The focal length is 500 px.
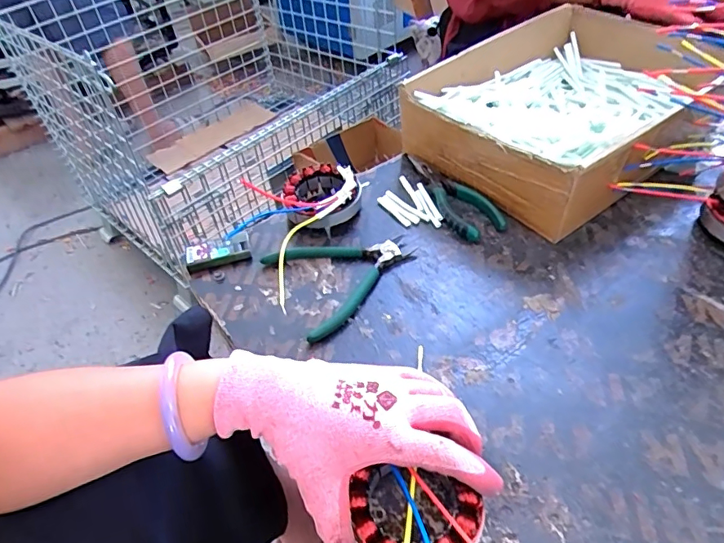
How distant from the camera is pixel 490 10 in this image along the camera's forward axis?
2.935 ft

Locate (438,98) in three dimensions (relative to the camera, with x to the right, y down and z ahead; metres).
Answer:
(0.090, -0.204, 0.587)

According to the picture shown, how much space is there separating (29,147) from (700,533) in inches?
91.04

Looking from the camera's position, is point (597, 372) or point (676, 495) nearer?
point (676, 495)

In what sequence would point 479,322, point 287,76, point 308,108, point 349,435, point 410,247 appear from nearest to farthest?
point 349,435, point 479,322, point 410,247, point 308,108, point 287,76

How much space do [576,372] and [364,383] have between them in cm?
18.9

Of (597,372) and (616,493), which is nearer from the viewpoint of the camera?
(616,493)

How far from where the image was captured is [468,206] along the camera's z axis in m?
0.55

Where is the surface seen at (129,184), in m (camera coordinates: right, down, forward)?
(-0.570, -0.214, 1.196)

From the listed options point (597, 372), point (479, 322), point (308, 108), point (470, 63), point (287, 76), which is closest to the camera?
point (597, 372)

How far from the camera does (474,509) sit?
31.0 centimetres

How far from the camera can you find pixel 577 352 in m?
0.41

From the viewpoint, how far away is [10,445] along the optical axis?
0.955ft

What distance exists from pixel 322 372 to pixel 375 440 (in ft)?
0.18

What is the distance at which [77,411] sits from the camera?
0.981 ft

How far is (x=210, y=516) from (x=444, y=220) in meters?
0.36

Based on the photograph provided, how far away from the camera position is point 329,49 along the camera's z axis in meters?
1.50

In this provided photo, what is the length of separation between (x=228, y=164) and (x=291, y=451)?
872mm

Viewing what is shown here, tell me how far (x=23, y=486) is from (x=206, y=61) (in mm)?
1775

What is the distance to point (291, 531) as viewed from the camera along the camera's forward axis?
2.116 feet

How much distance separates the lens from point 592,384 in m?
0.39

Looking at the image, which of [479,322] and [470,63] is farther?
[470,63]

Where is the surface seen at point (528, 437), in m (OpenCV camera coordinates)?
(0.121, 0.121, 0.365)
